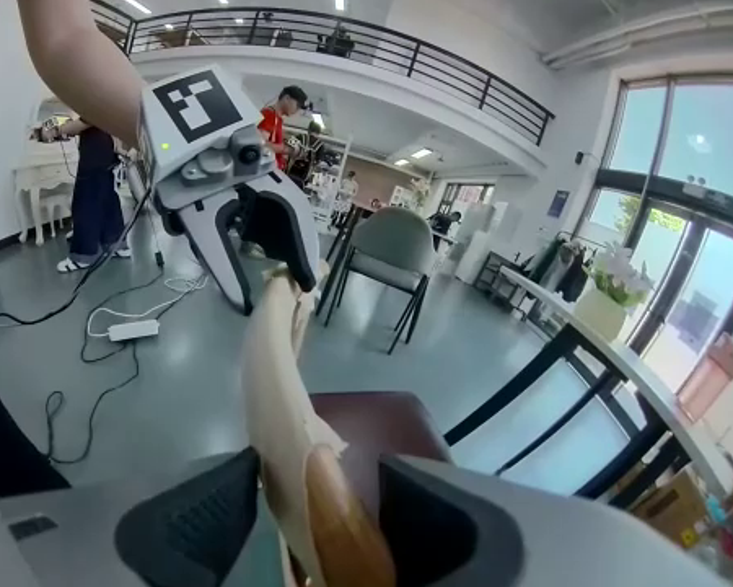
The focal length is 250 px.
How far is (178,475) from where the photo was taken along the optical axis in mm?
47

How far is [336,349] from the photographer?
142.1cm

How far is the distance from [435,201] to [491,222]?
6.004ft

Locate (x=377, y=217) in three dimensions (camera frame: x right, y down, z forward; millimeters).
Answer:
(58, -384, 1255)

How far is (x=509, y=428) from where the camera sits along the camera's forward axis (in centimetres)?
132.2

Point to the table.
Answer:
(596, 361)

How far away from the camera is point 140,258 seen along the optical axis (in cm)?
151.5

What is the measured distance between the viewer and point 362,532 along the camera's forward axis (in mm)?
55

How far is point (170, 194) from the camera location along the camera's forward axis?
0.14 meters

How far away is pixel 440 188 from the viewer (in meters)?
6.21

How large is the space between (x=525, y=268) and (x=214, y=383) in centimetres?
454.2

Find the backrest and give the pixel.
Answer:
[276, 379]

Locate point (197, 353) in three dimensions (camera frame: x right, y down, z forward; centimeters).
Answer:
(-78.3, 25.8, 95.3)

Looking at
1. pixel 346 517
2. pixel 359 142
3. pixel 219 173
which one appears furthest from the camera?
pixel 359 142

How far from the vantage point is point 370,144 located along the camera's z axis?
5.90 metres

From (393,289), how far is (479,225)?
135.21 inches

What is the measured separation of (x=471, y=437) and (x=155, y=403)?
1.50 metres

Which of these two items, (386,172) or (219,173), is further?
(386,172)

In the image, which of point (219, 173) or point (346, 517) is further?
point (219, 173)
